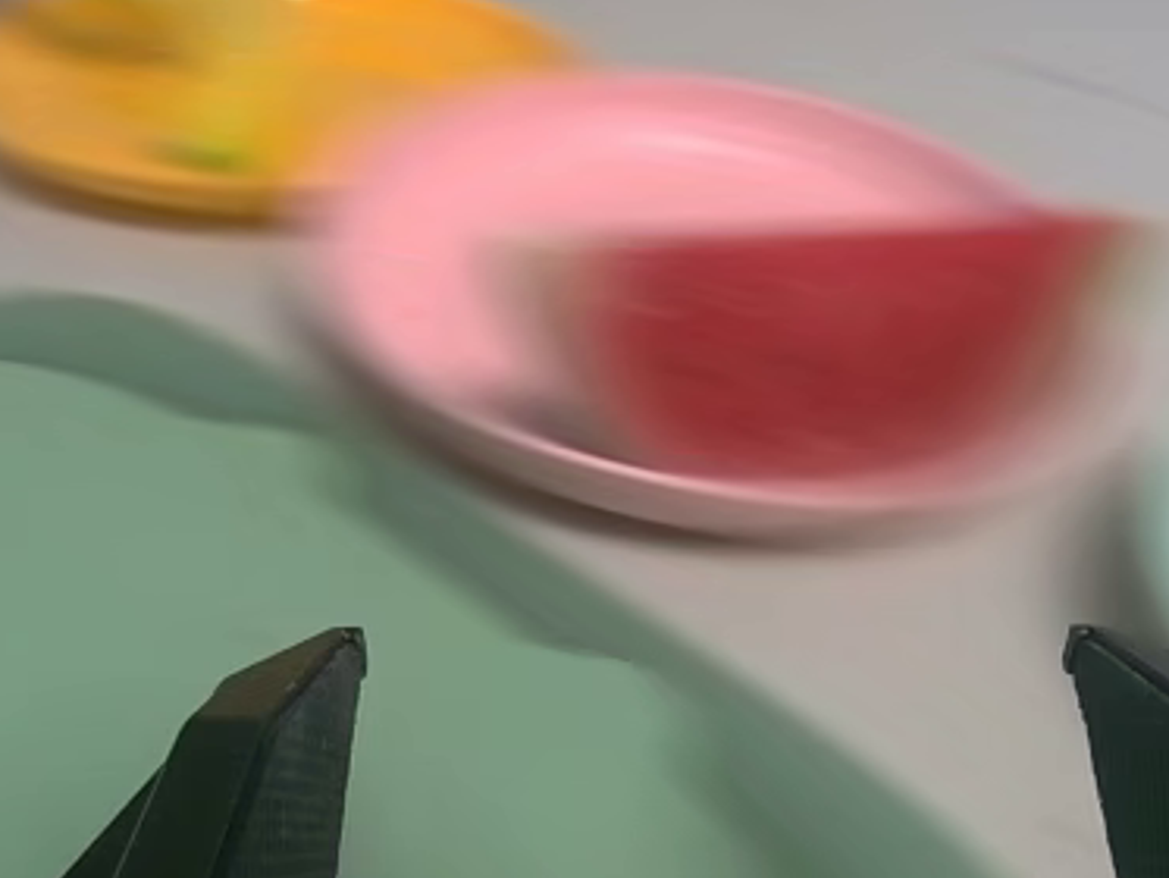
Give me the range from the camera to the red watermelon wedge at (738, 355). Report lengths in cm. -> approximately 25 centimetres
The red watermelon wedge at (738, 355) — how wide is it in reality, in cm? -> approximately 5 centimetres
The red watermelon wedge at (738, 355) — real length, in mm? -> approximately 107 millimetres
